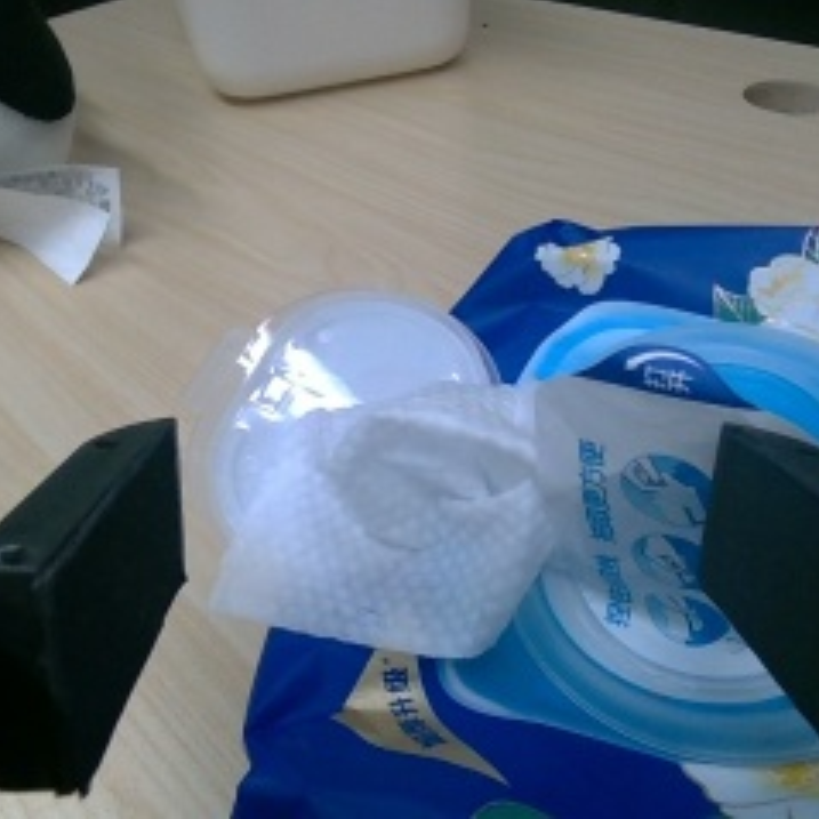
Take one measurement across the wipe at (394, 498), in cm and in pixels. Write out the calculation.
Physical size: about 4.5 cm
Edge pixels: (368, 641), (413, 395)
Size in pixels = sqrt((413 - 368)^2 + (641 - 395)^2) = 250 px
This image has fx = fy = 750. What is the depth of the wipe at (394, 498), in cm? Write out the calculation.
Distance from the camera = focal length * physical size / size in pixels = 750 * 4.5 / 250 = 13.5 cm
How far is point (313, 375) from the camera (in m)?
0.18
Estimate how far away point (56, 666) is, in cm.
6.6
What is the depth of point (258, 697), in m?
0.13
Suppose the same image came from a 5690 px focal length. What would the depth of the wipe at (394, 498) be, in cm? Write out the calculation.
Distance from the camera = focal length * physical size / size in pixels = 5690 * 4.5 / 250 = 102.4 cm
